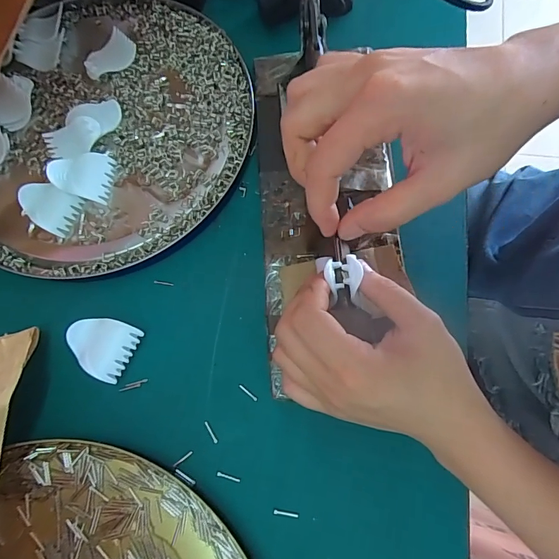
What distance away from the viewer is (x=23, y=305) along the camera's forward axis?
11.44 inches

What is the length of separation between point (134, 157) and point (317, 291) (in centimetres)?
20.1

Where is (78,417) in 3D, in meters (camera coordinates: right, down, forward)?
(-0.139, 0.095, 0.269)

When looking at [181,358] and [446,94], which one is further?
[181,358]

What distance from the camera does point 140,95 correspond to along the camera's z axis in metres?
0.33

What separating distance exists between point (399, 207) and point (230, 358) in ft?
0.52

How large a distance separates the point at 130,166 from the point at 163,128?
0.139 feet

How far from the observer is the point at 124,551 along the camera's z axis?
25.0 centimetres

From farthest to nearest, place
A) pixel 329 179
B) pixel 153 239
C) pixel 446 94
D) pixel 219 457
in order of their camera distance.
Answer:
pixel 153 239
pixel 219 457
pixel 329 179
pixel 446 94

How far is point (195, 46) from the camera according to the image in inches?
13.31

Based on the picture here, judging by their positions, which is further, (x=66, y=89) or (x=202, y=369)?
(x=66, y=89)

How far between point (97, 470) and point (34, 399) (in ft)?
0.21

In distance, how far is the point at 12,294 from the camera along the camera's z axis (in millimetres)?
293

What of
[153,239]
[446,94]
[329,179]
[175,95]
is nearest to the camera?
[446,94]

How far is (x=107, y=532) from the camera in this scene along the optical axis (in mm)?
252

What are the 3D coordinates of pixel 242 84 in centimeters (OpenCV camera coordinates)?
(-3.1, -16.6, 33.1)

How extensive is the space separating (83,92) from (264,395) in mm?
299

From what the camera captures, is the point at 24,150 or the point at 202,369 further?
the point at 24,150

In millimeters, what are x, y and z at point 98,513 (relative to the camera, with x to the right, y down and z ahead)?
(-118, 153, 256)

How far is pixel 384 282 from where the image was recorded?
23.1cm

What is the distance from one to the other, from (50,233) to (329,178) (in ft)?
0.77

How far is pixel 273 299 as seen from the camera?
0.909 feet

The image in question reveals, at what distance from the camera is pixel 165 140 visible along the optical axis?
31.9 centimetres
